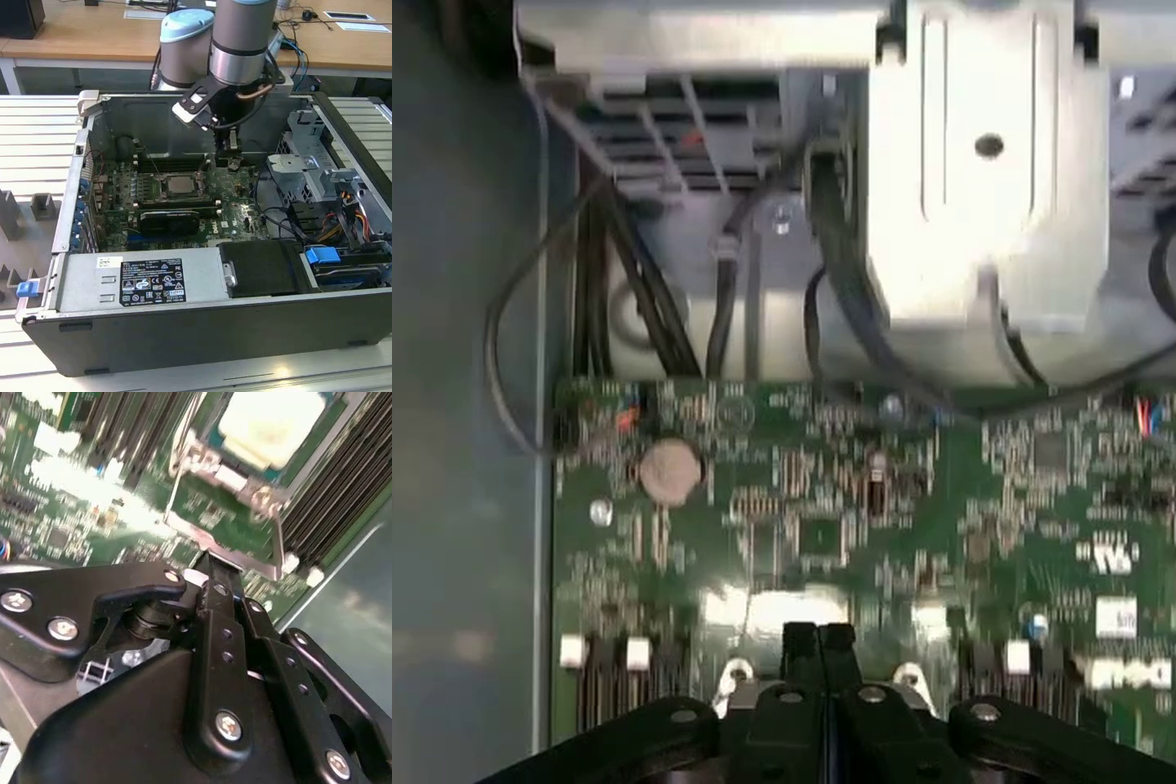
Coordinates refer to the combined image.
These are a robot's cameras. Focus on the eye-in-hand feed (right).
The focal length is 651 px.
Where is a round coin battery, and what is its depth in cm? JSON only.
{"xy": [674, 471], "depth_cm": 20.7}
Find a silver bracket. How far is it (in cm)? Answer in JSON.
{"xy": [982, 182], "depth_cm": 12.8}
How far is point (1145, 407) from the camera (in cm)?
18.9
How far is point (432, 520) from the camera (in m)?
0.146
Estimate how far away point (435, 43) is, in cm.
14.4
